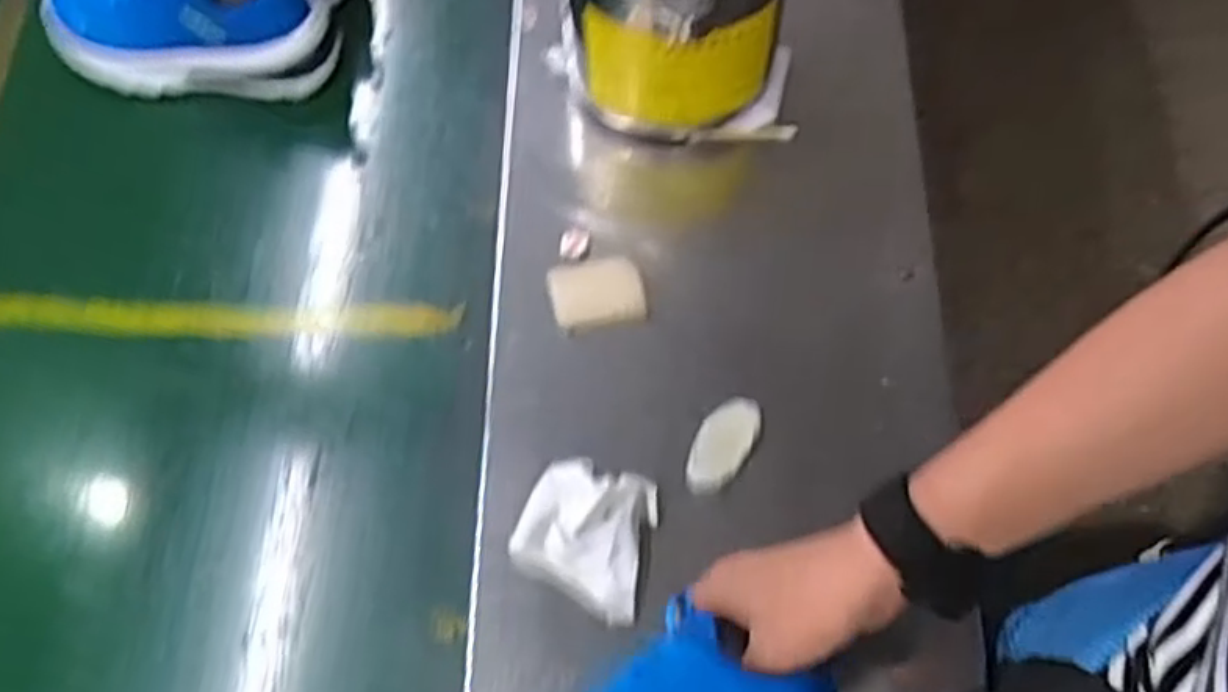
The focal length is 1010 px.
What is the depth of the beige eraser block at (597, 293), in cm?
61.4
